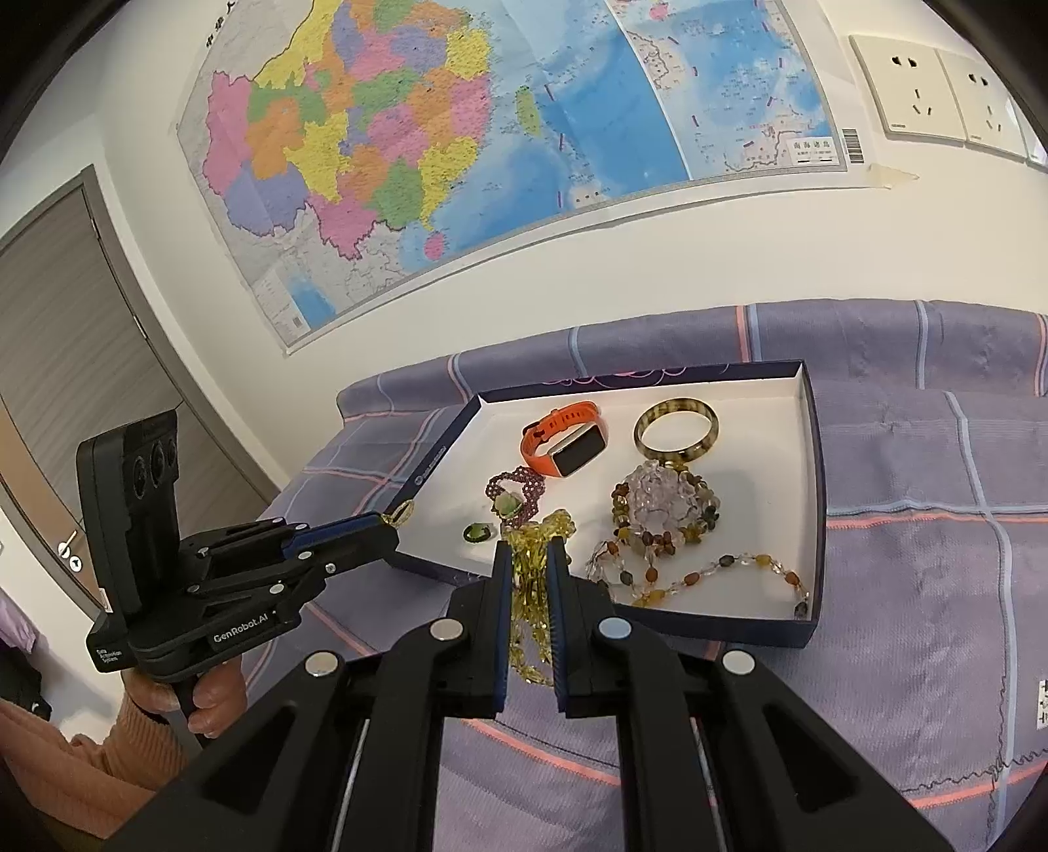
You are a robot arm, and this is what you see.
In camera coordinates, the orange smartwatch near (583,445) has a depth of 28.4 centimeters.
Width-wise, the orange smartwatch near (583,445) comes in at 6.3 centimeters.
Between the large map near (361,143) and the box near (762,465), the one lying at greater depth is the large map.
The 3D distance between the box near (762,465) and the large map near (361,143) comes to 49.4 centimeters.
